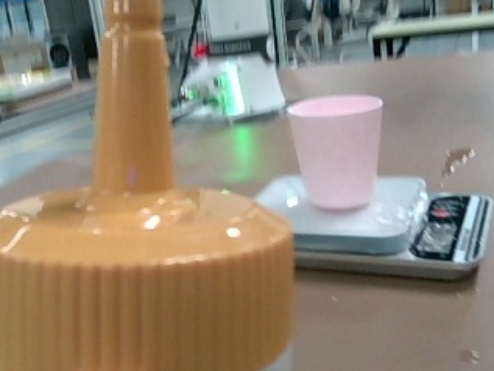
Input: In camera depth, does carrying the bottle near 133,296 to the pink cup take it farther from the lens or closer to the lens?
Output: farther
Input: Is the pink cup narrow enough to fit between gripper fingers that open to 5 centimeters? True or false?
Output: false
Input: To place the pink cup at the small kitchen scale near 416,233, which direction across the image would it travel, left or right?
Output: right
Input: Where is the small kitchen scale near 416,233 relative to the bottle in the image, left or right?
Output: right
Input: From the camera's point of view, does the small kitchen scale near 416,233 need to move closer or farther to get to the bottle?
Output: closer
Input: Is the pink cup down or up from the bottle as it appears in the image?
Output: up
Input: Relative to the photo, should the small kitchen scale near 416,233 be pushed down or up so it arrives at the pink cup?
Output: up
